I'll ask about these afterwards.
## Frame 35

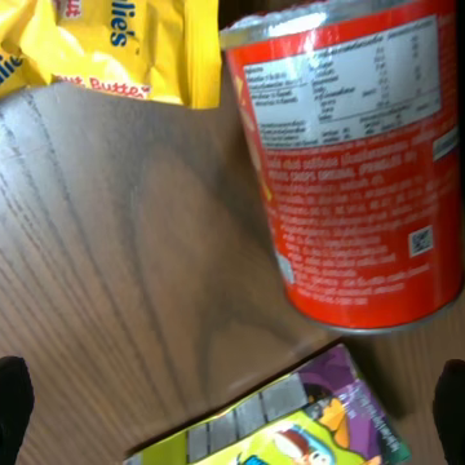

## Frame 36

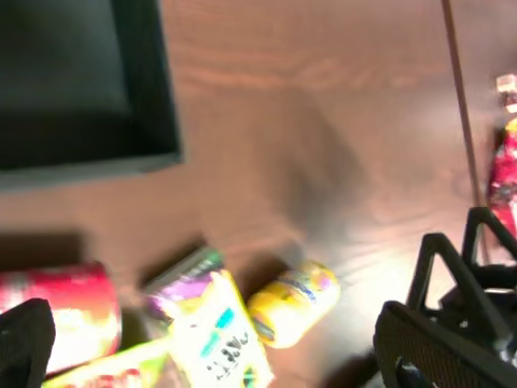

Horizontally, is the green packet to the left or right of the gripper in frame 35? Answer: Right.
